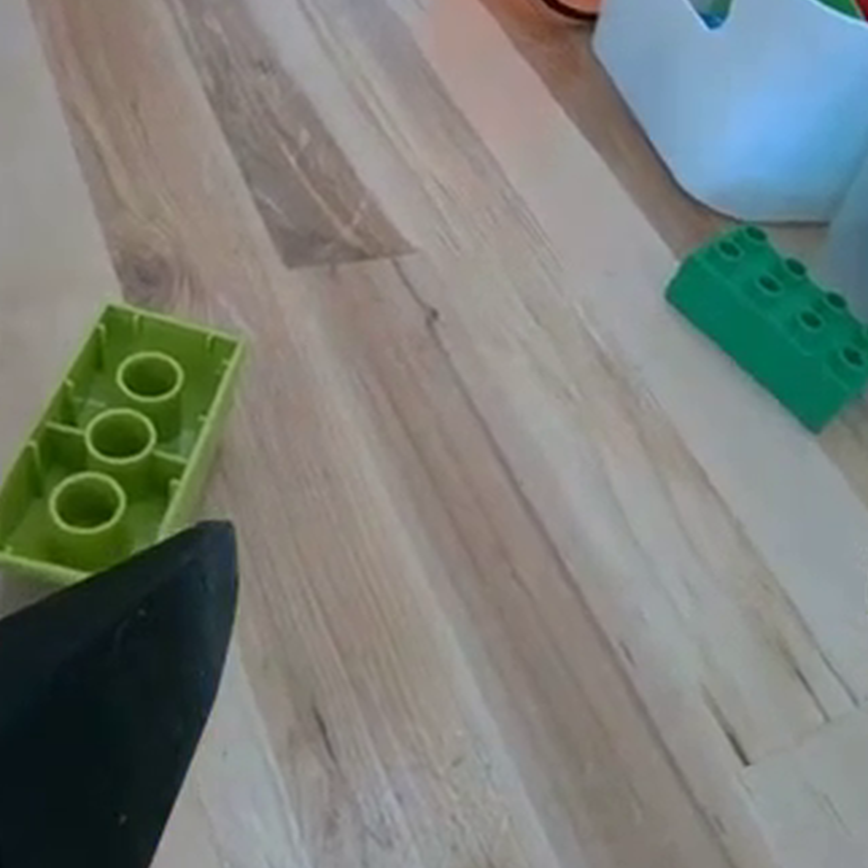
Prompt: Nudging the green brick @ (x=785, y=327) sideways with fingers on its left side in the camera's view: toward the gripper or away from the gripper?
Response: Away from the gripper.

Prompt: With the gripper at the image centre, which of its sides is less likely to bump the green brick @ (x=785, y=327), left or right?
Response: Left.

